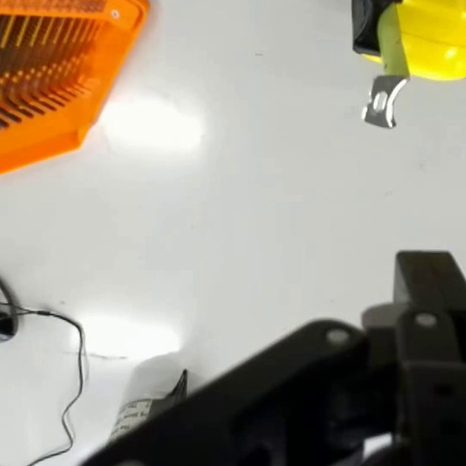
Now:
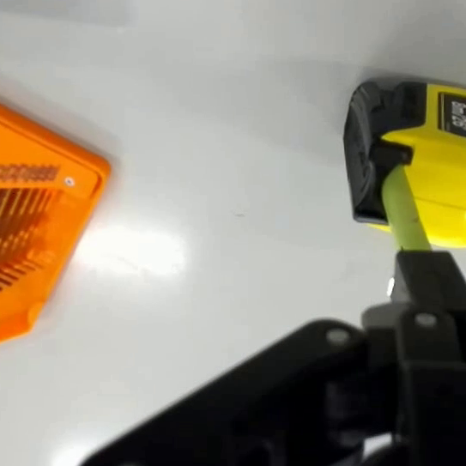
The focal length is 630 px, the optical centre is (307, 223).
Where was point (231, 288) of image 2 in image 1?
[249, 121]
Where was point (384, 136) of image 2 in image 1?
out of view
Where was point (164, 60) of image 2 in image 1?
out of view
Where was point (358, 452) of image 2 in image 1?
on the gripper
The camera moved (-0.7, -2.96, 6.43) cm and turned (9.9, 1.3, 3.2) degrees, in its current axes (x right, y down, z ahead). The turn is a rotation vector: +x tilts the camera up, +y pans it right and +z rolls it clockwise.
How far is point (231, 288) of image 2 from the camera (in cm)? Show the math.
Same point in image 1: (249, 121)
Lens distortion: small
Corrected for the turn = (249, 121) rotated by (-9.9, -1.3, -3.2) degrees = (233, 234)
Disparity in y = 234 - 288 = -54 px
Pixels from centre = 234 - 223 = 11 px
Depth = (focal length × move down - pixels from centre × move ahead) / disparity = (630 × (-2.96) - 11 × 6.43) / (-54) = (-1864.8 - 70.73) / (-54) = -1935.53 / (-54) = 35.8 cm
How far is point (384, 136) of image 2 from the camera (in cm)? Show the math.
Same point in image 1: out of view, so can't triangulate
Estimated depth ≈ 24.7 cm
